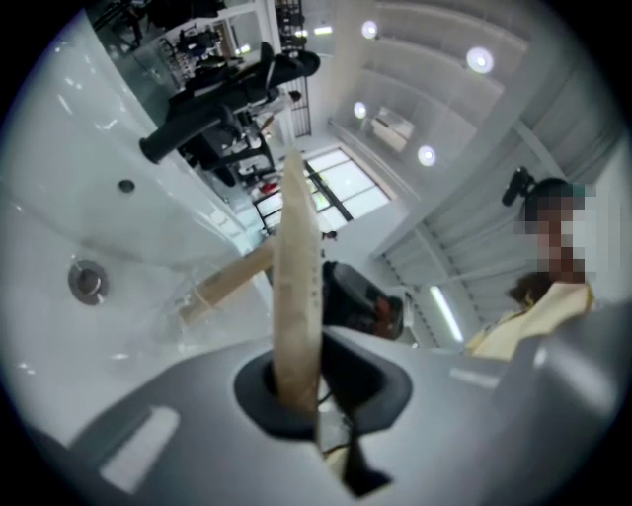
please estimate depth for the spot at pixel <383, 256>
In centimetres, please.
368.9 centimetres.

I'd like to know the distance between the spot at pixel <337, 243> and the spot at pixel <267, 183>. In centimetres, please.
281.5 centimetres.

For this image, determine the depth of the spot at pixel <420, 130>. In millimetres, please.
2861 millimetres.

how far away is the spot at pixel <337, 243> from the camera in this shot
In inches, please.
151.4 inches.

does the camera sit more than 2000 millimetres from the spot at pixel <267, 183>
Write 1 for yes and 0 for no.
1

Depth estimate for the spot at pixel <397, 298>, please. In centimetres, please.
19.5 centimetres.

